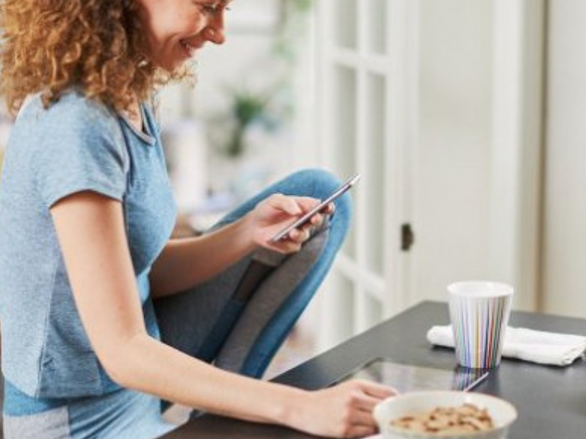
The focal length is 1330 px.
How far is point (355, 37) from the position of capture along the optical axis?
11.0 ft

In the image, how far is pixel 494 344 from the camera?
1.86 meters

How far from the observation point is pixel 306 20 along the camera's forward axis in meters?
7.05

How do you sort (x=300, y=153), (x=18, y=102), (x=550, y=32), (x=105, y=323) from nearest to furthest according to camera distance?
(x=105, y=323)
(x=18, y=102)
(x=550, y=32)
(x=300, y=153)

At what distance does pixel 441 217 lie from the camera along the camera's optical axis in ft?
11.1

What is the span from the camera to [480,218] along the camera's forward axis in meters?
3.34

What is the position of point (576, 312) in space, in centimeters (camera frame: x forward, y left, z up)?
(328, -70, -23)

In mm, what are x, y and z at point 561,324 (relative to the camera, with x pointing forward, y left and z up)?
(2117, -429, -169)

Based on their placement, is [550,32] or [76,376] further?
[550,32]

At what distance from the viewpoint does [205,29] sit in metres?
2.01

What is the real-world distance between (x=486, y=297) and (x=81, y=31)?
0.69 metres

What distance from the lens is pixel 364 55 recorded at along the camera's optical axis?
319cm

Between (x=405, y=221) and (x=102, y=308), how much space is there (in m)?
1.38

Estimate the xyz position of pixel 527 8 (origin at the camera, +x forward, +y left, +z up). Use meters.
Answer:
(3.12, -0.56, 0.50)

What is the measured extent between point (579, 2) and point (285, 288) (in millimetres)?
1248

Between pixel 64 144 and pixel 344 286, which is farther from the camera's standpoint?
pixel 344 286

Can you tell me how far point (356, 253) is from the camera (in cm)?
339

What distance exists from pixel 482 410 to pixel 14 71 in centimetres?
94

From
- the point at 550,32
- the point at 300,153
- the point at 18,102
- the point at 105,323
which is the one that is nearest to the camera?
the point at 105,323

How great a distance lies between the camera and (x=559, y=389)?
177 cm

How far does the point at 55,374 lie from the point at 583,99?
171cm

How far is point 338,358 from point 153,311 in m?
0.47

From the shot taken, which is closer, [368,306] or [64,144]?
[64,144]
